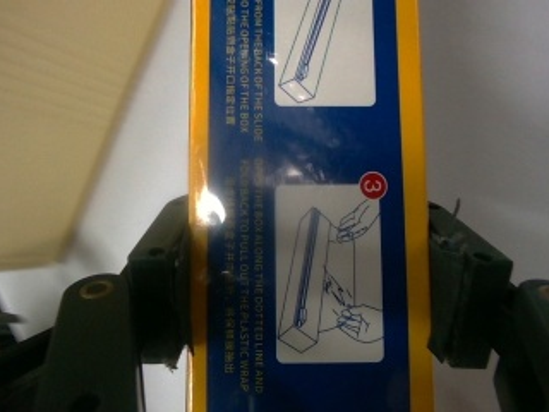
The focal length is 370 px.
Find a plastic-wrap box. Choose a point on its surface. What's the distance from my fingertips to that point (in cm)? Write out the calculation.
Where the fingertips would meet: at (293, 227), depth ≈ 11.2 cm
Plastic-wrap box: at (307, 174), depth ≈ 8.4 cm
Ahead = object depth − fingertip depth = 8.4 − 11.2 = -2.8 cm
Right of the fingertips ≈ 0.1 cm
Down from the fingertips ≈ -1.4 cm
Straight-line distance = √(ahead² + right² + down²) = √((-2.8)² + 0.1² + (-1.4)²) = 3.1 cm
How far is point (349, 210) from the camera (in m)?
0.083
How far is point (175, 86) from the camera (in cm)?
26.6
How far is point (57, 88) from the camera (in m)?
0.255
